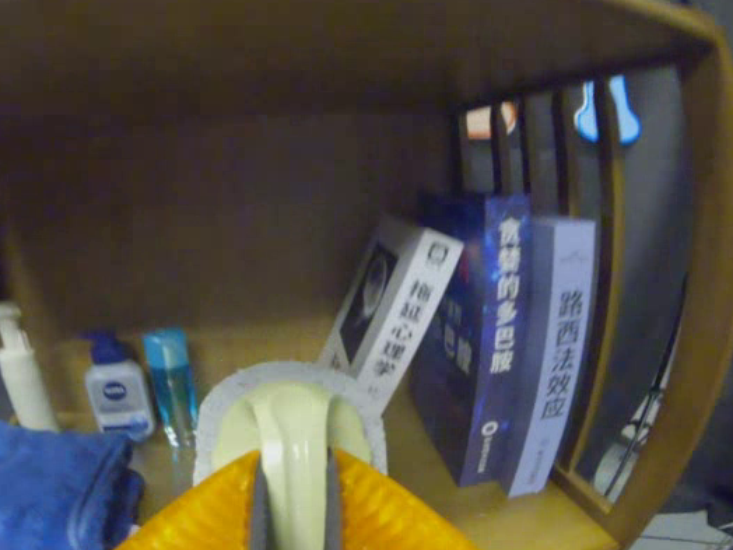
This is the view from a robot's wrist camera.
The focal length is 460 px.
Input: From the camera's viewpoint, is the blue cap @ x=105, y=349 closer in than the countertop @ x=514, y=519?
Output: no
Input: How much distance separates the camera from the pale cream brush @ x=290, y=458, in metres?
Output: about 0.129 metres
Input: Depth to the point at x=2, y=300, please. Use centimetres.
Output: about 38.8 centimetres
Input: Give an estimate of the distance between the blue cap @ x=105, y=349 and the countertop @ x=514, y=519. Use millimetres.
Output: about 408 millimetres
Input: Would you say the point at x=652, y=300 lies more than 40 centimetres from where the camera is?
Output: yes
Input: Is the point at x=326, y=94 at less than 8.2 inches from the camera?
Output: no
